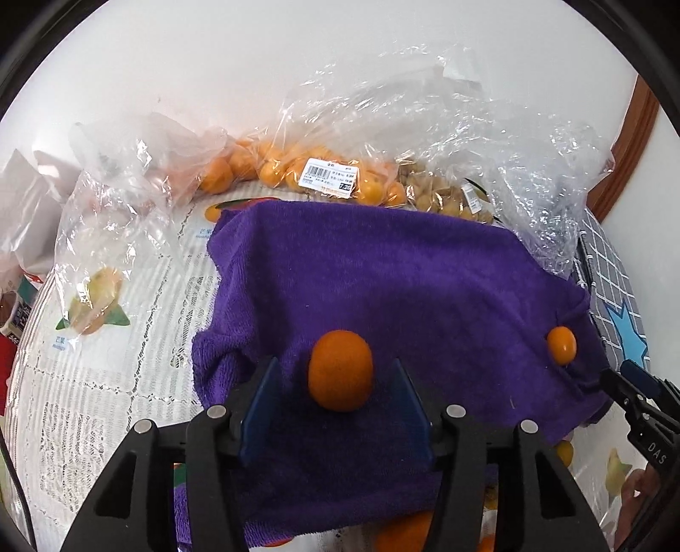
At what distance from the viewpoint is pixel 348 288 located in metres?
0.19

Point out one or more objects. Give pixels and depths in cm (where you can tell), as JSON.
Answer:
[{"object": "matte orange mandarin", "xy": [340, 370], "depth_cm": 11.9}, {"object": "small glossy kumquat", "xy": [561, 345]}, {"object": "tablecloth", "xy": [106, 382]}, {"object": "purple towel", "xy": [383, 297], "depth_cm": 19.3}]

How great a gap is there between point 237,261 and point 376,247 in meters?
0.12

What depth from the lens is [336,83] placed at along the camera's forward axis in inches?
9.31

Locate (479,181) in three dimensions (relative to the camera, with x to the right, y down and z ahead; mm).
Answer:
(164, -130, 245)

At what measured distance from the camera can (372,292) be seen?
0.636 feet

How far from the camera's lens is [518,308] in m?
0.21

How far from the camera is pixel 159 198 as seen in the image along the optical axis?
180 mm

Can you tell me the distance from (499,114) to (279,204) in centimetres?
27.4

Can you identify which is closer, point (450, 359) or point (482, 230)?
point (450, 359)

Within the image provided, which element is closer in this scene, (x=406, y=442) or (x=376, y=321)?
(x=406, y=442)

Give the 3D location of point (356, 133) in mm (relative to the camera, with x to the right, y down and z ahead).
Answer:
(24, -189, 263)

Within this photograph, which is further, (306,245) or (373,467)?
(306,245)

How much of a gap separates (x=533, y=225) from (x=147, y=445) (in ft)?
1.19

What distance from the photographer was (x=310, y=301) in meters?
0.18

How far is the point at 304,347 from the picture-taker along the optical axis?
0.16 meters

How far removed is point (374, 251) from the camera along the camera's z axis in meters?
0.22

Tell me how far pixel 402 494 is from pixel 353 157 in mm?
299
